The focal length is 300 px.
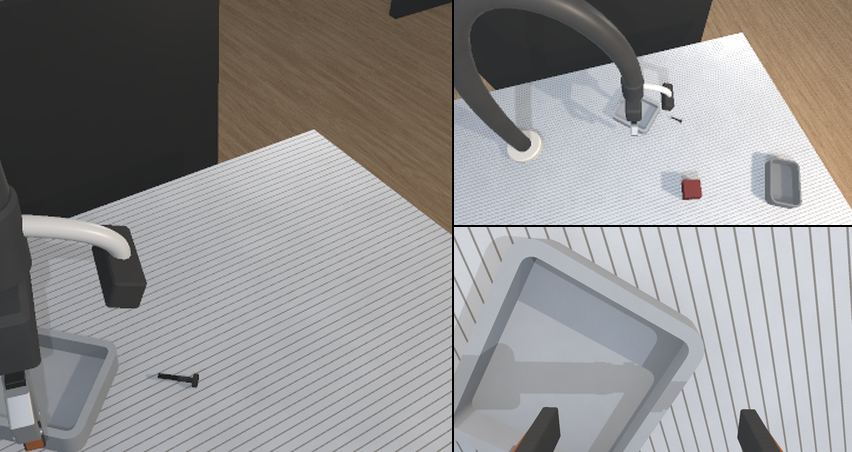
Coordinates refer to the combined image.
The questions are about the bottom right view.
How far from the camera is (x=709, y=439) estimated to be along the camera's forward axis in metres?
0.186

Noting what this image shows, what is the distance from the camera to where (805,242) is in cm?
14.9

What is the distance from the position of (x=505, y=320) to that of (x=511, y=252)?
3.9 centimetres

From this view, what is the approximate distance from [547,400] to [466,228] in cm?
9.8

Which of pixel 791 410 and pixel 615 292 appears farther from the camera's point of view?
pixel 791 410

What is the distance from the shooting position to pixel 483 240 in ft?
0.486

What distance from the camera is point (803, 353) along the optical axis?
0.168 m

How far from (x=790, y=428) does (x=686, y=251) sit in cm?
12.4

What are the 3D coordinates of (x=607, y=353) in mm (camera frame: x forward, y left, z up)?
(164, 25, -7)

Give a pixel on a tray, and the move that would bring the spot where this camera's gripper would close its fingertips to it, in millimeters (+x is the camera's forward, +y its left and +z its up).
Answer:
(570, 355), offset (36, 44, 27)

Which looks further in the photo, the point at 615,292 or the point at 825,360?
the point at 825,360

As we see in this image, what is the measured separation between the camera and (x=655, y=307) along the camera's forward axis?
0.138 metres

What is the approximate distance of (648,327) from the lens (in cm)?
16.0

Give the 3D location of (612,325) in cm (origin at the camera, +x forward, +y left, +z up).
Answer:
(15.9, 2.2, 0.8)

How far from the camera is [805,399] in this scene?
177mm

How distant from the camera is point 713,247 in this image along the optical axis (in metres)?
0.150

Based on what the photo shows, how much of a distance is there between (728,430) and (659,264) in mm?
108

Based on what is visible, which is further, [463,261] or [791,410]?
[791,410]
